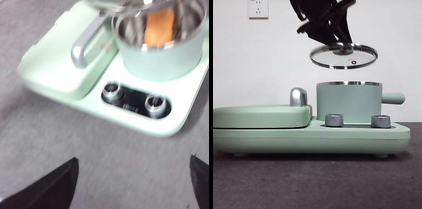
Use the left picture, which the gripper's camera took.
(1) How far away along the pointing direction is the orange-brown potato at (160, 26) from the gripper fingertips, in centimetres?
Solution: About 26.9cm, forward only.
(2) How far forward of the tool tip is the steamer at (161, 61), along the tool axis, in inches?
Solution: It's 9.6in.
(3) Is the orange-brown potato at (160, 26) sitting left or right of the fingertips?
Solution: Confirmed: right.
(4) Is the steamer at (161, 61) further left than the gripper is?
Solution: no
